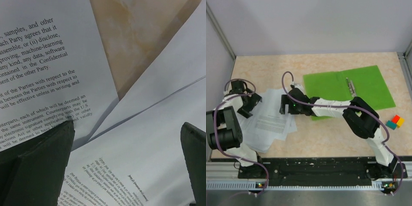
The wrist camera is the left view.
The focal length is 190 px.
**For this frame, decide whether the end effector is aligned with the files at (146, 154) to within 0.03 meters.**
No

